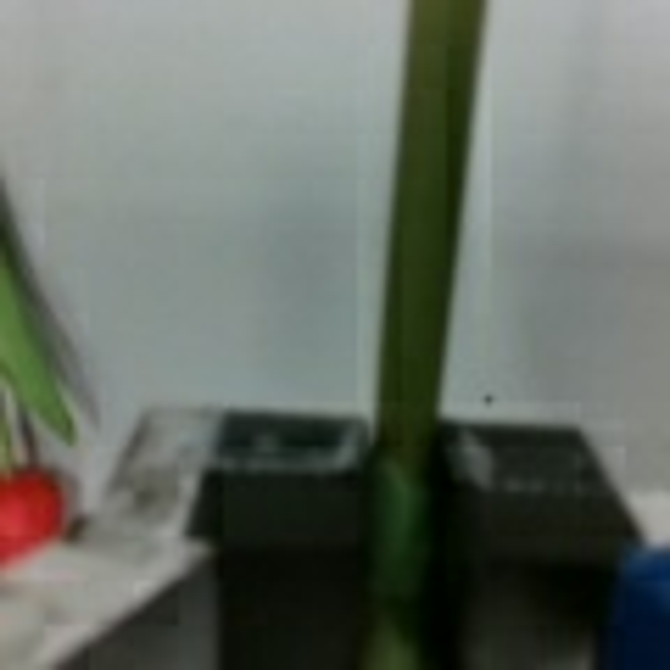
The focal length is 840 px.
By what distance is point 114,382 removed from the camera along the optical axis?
307 millimetres

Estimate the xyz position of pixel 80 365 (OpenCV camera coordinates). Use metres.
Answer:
(-0.101, 0.002, 0.305)

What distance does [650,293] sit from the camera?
0.30m

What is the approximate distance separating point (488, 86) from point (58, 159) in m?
0.14

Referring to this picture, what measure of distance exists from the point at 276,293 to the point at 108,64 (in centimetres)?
9.1

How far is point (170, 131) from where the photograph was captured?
0.922ft

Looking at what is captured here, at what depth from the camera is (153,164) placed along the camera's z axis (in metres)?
0.28

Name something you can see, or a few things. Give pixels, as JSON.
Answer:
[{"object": "stem", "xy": [421, 281]}]

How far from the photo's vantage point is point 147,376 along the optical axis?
1.007 feet

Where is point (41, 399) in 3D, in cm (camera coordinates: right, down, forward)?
(-10.7, 1.3, 28.6)

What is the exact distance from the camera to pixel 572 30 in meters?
0.28

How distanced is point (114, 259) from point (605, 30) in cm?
18.0

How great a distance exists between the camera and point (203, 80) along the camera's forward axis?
0.28 metres

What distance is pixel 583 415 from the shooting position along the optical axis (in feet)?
1.04

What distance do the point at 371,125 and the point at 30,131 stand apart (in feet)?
0.36
